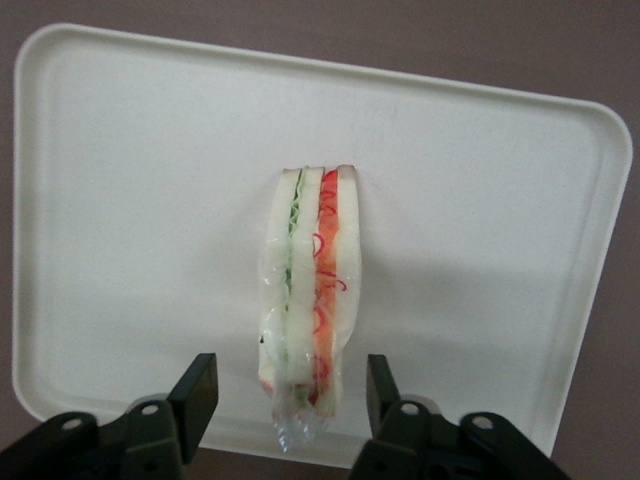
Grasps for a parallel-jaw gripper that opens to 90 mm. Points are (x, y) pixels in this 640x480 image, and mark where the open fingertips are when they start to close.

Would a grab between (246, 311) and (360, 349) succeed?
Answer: Yes

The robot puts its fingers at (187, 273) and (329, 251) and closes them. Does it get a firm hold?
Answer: No

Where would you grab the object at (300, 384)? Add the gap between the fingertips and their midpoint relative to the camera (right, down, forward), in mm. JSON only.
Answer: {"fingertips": [[245, 301], [376, 307]], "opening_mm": 72, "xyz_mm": [-6, 32, 214]}

